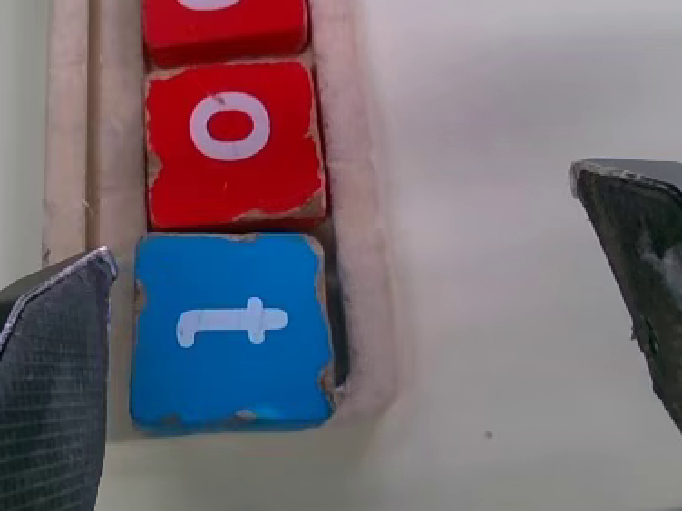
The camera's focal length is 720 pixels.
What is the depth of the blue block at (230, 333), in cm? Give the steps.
Actual size ≈ 3.1 cm
Opposite edges: (136, 333), (329, 333)
Size in pixels = 329 − 136 = 193 px
Depth = focal length × actual size ÷ size in pixels = 720 × 3.1 ÷ 193 = 11.6 cm
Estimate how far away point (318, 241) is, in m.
0.122
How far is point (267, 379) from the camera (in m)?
0.112
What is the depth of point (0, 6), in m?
0.138
